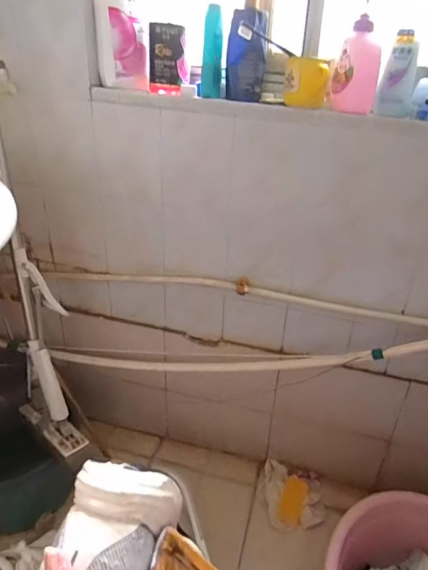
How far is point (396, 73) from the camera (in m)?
0.653
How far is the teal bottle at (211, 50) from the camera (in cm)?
72.4
